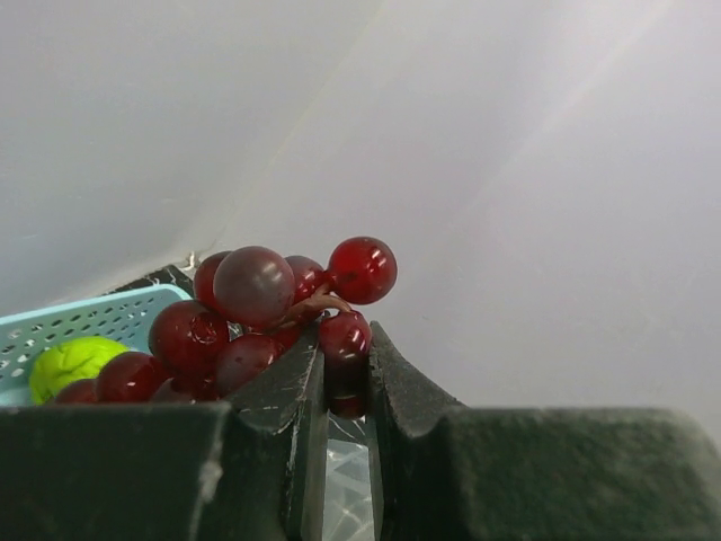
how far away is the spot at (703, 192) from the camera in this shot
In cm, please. 47.6 cm.
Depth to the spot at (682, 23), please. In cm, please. 45.1 cm.
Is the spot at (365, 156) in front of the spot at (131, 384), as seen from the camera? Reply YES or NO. NO.
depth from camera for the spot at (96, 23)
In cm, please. 25.3 cm.
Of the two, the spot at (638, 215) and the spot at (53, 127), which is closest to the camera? The spot at (53, 127).
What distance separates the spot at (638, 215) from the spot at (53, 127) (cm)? 56.7 cm.
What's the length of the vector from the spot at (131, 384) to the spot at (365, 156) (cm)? 49.5 cm.
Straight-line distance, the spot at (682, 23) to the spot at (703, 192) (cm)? 17.7 cm.
